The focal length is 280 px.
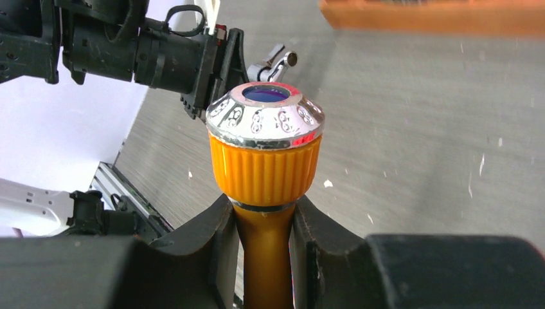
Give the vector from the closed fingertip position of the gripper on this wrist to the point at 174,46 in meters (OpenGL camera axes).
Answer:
(-0.084, 0.121, -0.106)

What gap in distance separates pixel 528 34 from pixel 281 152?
30.3 cm

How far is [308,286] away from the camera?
0.225 feet

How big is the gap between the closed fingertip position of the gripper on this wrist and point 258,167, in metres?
0.062

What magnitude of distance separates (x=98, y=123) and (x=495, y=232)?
852 mm

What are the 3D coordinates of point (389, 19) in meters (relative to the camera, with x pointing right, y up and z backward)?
(0.139, 0.160, -0.318)

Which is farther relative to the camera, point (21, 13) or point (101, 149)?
point (101, 149)

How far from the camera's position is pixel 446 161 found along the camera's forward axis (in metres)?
0.268

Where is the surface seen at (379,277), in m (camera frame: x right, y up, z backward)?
(0.014, -0.015, -0.034)

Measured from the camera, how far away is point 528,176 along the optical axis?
0.229 m

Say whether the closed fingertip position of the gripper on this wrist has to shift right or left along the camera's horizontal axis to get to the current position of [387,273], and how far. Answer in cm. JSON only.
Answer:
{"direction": "right", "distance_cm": 1.7}

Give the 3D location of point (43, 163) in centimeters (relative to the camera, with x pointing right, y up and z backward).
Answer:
(-57.0, -1.3, -69.4)

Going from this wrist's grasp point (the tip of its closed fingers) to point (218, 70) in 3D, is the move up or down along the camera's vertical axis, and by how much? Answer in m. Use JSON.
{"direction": "up", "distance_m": 0.104}

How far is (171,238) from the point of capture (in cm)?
7.8

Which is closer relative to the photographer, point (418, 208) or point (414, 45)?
point (418, 208)

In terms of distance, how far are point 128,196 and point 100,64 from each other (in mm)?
451

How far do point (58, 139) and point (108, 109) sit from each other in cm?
13.9

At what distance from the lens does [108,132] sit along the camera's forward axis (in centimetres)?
77.7

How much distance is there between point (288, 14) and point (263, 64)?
0.518ft

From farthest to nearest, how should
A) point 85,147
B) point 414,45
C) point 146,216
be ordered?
point 85,147 > point 146,216 > point 414,45

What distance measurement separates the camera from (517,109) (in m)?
0.245

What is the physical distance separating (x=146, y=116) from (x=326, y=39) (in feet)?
1.586

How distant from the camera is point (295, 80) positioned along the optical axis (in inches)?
16.33

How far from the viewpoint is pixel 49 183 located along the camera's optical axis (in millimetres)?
717

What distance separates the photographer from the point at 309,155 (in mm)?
93

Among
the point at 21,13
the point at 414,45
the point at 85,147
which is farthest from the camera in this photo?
the point at 85,147

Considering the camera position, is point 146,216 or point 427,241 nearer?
point 427,241
